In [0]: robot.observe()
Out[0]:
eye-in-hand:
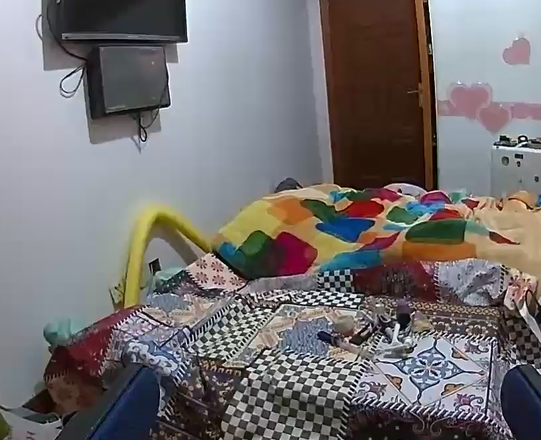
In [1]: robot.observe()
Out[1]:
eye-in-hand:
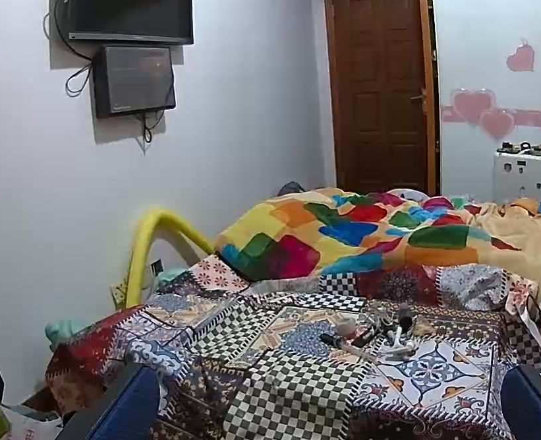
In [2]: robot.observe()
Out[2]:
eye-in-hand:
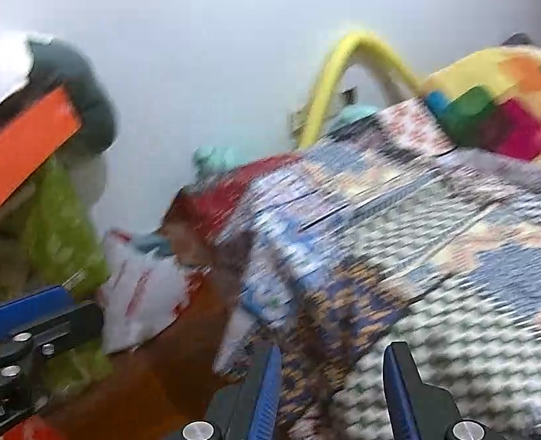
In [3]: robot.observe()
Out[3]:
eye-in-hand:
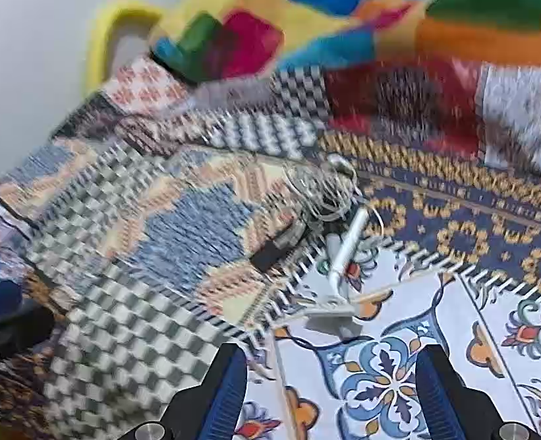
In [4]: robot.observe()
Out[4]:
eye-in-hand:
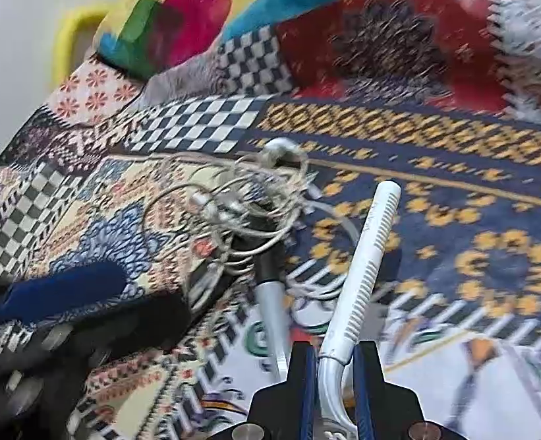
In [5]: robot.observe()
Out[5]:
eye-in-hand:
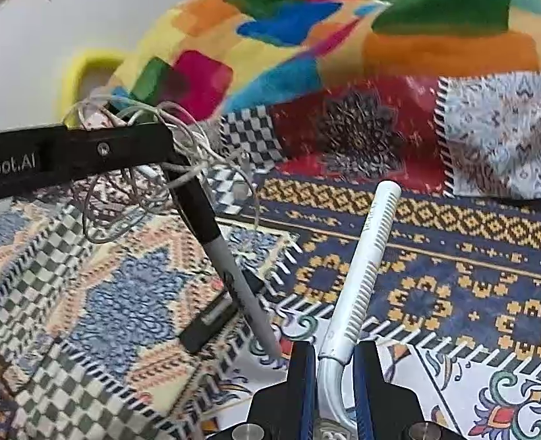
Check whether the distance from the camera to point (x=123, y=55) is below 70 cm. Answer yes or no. No
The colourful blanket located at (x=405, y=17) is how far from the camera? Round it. Its depth is about 39 cm.
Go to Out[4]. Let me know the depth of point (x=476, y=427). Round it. It's 11 cm away.
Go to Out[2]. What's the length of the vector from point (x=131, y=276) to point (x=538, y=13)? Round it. Around 269 cm, point to point.
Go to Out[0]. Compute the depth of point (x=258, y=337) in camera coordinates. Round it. Somewhere near 77 cm.
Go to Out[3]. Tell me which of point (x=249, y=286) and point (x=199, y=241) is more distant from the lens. Point (x=199, y=241), by depth.
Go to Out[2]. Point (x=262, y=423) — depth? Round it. 9 cm.
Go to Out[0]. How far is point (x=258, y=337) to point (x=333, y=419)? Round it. My estimate is 25 cm.
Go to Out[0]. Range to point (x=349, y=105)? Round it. Roughly 323 cm.
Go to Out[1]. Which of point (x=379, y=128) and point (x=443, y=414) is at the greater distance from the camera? It's point (x=379, y=128).
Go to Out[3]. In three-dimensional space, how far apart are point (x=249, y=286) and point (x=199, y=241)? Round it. Straight line: 8 cm.
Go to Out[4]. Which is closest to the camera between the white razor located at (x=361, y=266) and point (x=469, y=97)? It looks like the white razor located at (x=361, y=266) is nearer.
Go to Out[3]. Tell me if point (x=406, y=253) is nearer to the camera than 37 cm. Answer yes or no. Yes
